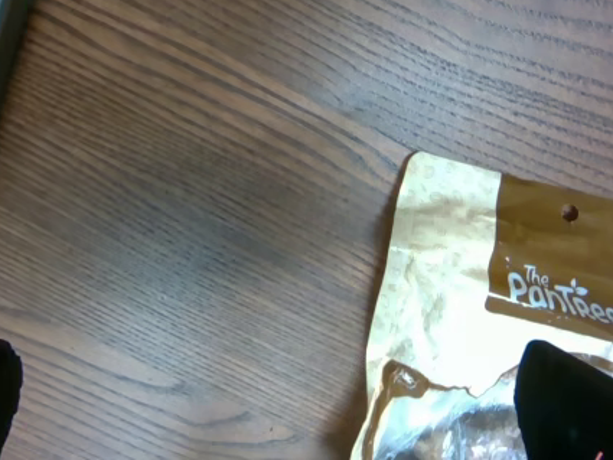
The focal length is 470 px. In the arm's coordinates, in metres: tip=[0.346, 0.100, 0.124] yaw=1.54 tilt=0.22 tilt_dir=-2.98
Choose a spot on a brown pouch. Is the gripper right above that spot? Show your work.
Brown pouch: at (528, 260)
Where the gripper would land: (270, 206)
Gap right in the picture ~ 0.116 m
Gap up in the picture ~ -0.016 m
Picture right, in the arm's axes = (cos(yaw), sin(yaw)) = (cos(1.54), sin(1.54)) = (0.031, 1.000)
Picture up, in the arm's axes = (-sin(yaw), cos(yaw)) = (-1.000, 0.031)
Move = gap right * picture right + gap up * picture up = 0.116 * (0.031, 1.000) + (-0.016) * (-1.000, 0.031) = (0.020, 0.116) m
Target = tip + move = (0.346, 0.100) + (0.020, 0.116) = (0.366, 0.216) m
Length of the move = sqrt(0.020**2 + 0.116**2) = 0.118 m
Lined up (within 0.02 m)? 0.118 >= 0.02, so no
